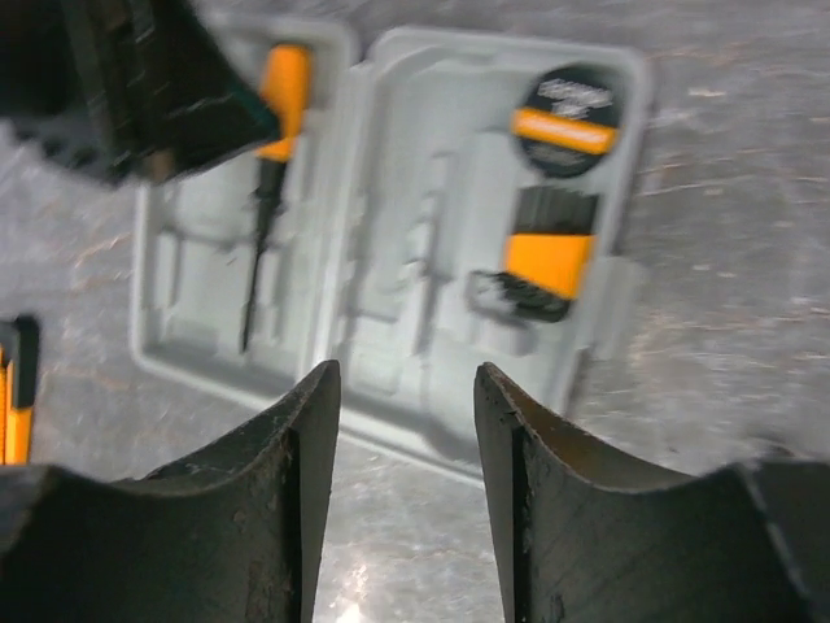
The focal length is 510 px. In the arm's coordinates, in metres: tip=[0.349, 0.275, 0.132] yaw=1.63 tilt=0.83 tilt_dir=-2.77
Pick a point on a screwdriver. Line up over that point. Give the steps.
Screwdriver: at (271, 149)
Where the gripper would land: (473, 328)
Offset right in the picture ≈ -0.103 m
Offset up in the picture ≈ 0.089 m
Picture right, in the arm's axes = (cos(yaw), sin(yaw)) = (cos(1.63), sin(1.63)) = (-0.059, 0.998)
Picture up, in the arm's axes = (-sin(yaw), cos(yaw)) = (-0.998, -0.059)
Move = offset right × picture right + offset up × picture up = -0.103 × (-0.059, 0.998) + 0.089 × (-0.998, -0.059) = (-0.083, -0.108) m
New position = tip + move = (0.349, 0.275) + (-0.083, -0.108) = (0.266, 0.167) m
Length of the move = √((-0.083)² + (-0.108)²) = 0.136 m
Already lined up (within 0.02 m)? 0.136 ≥ 0.02, so no
